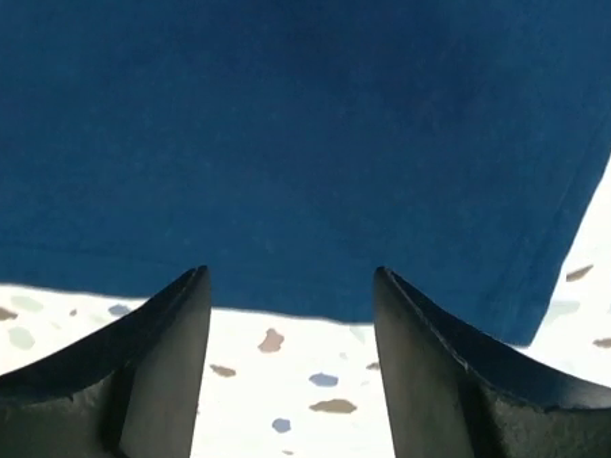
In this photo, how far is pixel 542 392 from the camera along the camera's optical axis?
2.57 inches

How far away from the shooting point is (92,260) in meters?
0.232

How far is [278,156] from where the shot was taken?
0.196 metres

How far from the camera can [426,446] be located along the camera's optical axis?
0.090m

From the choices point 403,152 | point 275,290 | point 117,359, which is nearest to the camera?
point 117,359

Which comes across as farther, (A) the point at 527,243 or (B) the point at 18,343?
(B) the point at 18,343

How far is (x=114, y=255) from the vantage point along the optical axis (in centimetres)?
23.0

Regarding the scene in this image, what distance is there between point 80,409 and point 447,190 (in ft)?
0.551

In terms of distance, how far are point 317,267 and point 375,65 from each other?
93 mm

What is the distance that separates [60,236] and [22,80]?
7.0cm

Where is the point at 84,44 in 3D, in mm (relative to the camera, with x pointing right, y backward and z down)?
(-72, -171, -61)

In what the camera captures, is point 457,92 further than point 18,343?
No

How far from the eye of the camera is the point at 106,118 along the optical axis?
0.187 meters

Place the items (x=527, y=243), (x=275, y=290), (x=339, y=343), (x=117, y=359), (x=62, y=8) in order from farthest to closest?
(x=339, y=343)
(x=275, y=290)
(x=527, y=243)
(x=62, y=8)
(x=117, y=359)

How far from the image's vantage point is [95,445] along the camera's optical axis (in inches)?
2.51

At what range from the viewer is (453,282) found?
0.774ft

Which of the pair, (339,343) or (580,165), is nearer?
(580,165)

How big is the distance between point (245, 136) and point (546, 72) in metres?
0.103

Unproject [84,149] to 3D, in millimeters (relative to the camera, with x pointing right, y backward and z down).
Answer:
(-82, -196, -30)

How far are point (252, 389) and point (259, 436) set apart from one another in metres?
0.049

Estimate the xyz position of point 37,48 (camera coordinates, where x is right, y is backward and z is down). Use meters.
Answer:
(-0.089, -0.172, -0.060)

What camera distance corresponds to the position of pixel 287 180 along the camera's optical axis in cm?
20.3

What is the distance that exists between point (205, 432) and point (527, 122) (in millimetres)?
252
